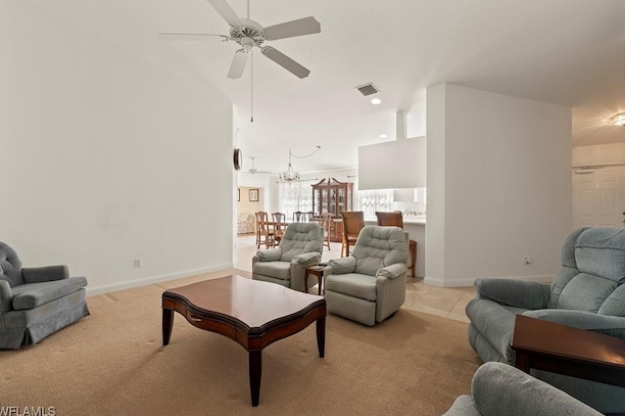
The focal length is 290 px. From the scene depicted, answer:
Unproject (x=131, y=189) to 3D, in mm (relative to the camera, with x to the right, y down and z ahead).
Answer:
(-2389, -245, 3879)

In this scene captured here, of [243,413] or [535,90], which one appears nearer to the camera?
[243,413]

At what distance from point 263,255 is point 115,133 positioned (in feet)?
7.98

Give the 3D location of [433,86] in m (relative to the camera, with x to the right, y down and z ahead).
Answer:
(1.74, -1.75, 4.21)

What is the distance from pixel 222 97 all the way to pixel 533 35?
13.9 ft

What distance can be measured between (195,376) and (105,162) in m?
2.99

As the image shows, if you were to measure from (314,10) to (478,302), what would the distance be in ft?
9.22

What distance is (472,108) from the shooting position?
4.28 meters

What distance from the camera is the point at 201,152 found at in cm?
473

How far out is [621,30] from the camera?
283 centimetres

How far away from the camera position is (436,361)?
6.98 ft

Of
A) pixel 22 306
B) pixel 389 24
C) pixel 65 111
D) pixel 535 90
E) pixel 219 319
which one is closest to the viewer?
pixel 219 319

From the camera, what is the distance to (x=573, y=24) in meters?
2.75

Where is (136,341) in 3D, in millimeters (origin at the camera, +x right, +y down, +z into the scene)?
(-1438, 1092, 2410)

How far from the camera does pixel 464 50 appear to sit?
3.25 m

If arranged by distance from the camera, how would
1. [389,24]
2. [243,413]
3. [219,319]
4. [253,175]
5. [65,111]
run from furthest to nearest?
[253,175]
[65,111]
[389,24]
[219,319]
[243,413]

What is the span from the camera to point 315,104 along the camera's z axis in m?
4.94

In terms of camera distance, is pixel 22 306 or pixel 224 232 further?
pixel 224 232

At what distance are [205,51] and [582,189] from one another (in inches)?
315

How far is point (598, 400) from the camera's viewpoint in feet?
4.96

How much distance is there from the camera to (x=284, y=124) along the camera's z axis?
5.97 meters

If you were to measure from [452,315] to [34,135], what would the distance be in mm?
4775
